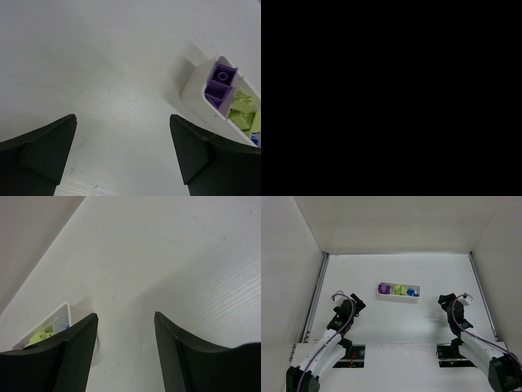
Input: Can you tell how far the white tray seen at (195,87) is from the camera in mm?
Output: around 270 mm
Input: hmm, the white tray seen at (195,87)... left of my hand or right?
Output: right
